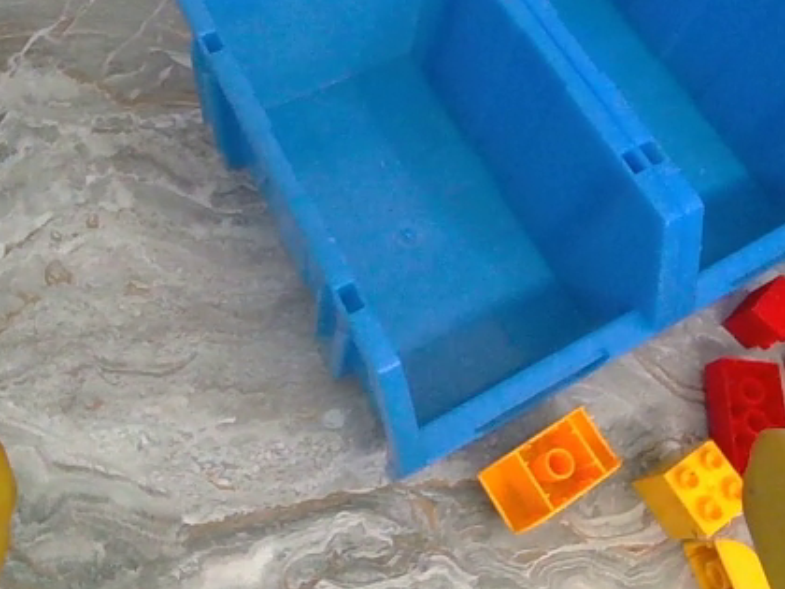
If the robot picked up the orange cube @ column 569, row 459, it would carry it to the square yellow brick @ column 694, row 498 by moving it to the right in the frame.
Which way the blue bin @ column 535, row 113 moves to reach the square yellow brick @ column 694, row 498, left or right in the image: right.
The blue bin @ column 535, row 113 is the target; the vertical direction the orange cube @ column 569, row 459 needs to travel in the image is up.
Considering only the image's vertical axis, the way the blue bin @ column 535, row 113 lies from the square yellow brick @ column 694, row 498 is up.
